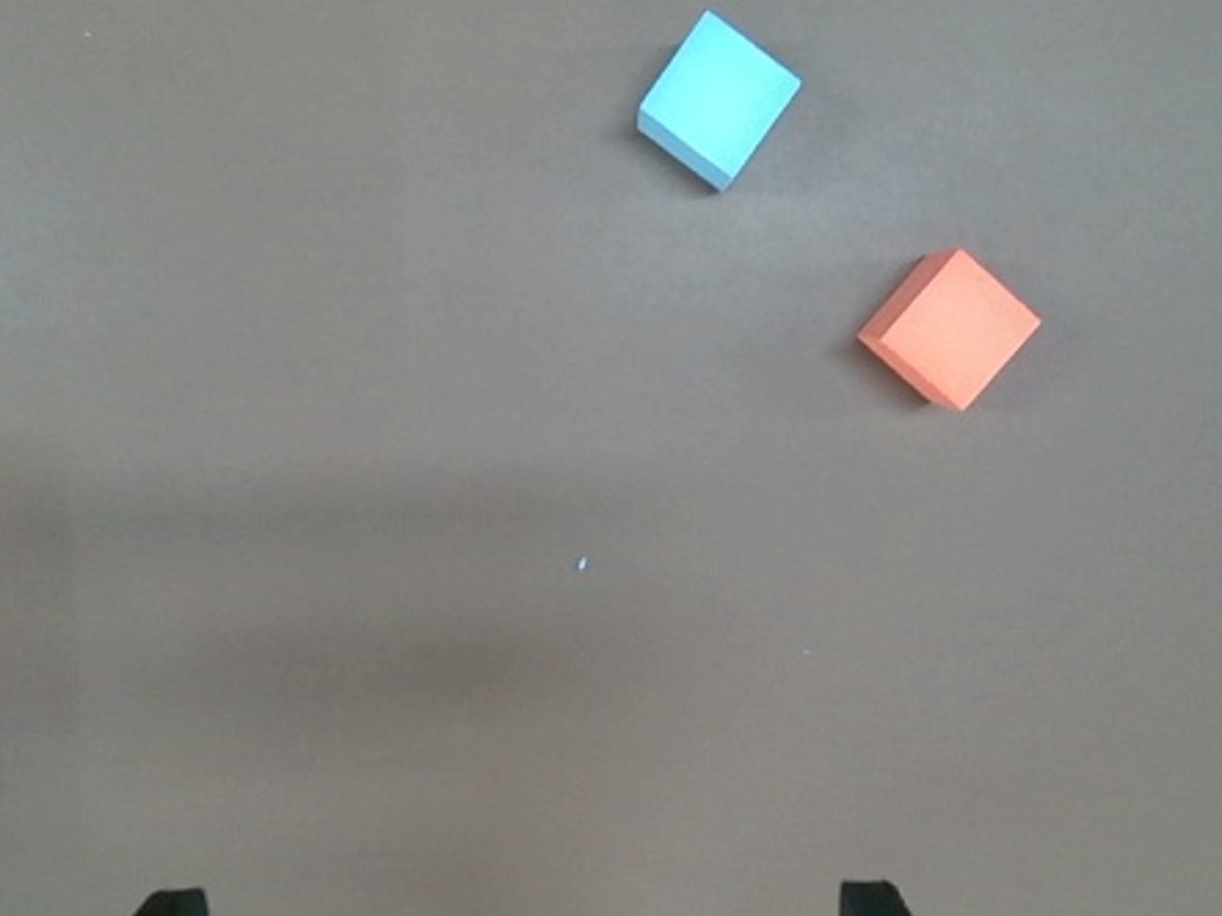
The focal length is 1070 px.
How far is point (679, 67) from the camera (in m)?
0.538
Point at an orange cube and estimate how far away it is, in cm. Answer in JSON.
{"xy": [950, 329], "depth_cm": 55.8}
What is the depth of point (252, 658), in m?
0.658
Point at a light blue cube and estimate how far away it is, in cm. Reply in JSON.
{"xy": [721, 89], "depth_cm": 53.9}
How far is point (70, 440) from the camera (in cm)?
63.7
